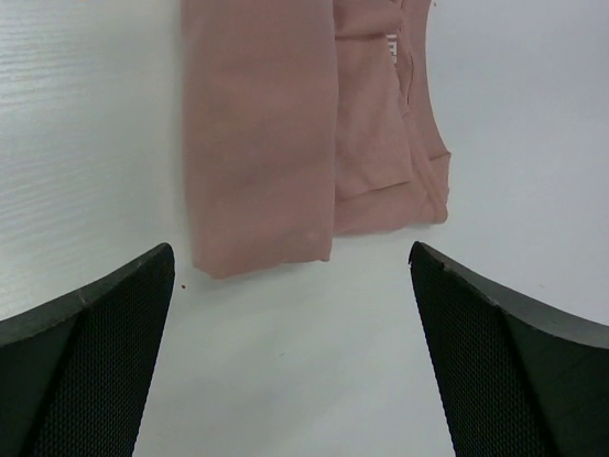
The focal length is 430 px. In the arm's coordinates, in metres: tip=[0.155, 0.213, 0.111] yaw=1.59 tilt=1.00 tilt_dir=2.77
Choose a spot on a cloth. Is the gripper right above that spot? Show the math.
Cloth: at (313, 142)
Where the gripper would land: (213, 239)
Gap right in the image ≈ 0.049 m
Gap up in the image ≈ 0.050 m
Image right, in the arm's axes = (cos(yaw), sin(yaw)) = (cos(1.59), sin(1.59)) = (-0.019, 1.000)
Image up, in the arm's axes = (-sin(yaw), cos(yaw)) = (-1.000, -0.019)
Move = gap right × image right + gap up × image up = 0.049 × (-0.019, 1.000) + 0.050 × (-1.000, -0.019) = (-0.051, 0.048) m
New position = tip + move = (0.155, 0.213) + (-0.051, 0.048) = (0.104, 0.261) m
Length of the move = √((-0.051)² + 0.048²) = 0.070 m
Lined up (within 0.02 m)? 0.070 ≥ 0.02, so no
